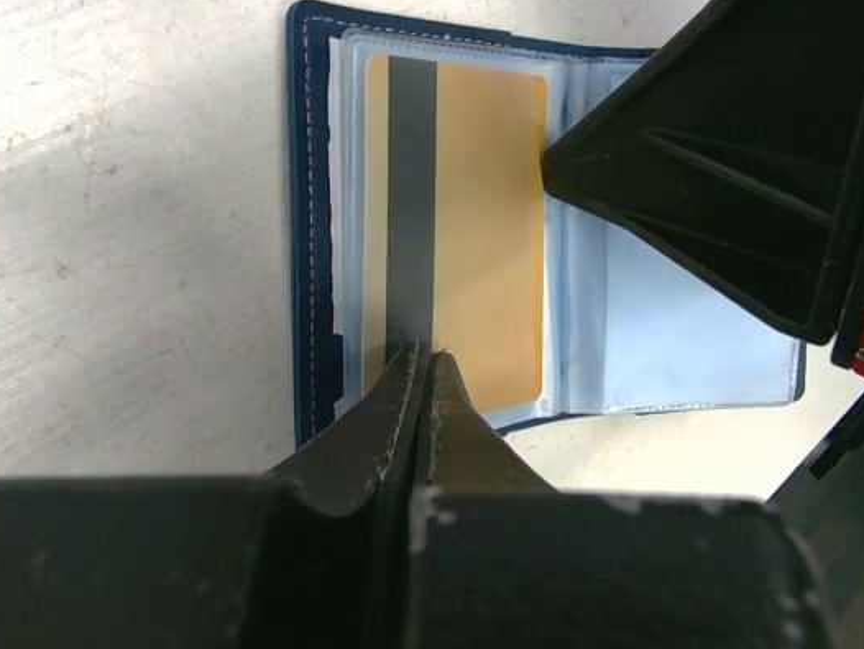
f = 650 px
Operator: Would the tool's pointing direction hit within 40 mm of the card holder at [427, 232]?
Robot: yes
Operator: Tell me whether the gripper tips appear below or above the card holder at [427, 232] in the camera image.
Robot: below
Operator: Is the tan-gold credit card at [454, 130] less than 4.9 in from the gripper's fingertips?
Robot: yes
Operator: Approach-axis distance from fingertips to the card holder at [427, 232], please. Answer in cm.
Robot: 2.6 cm
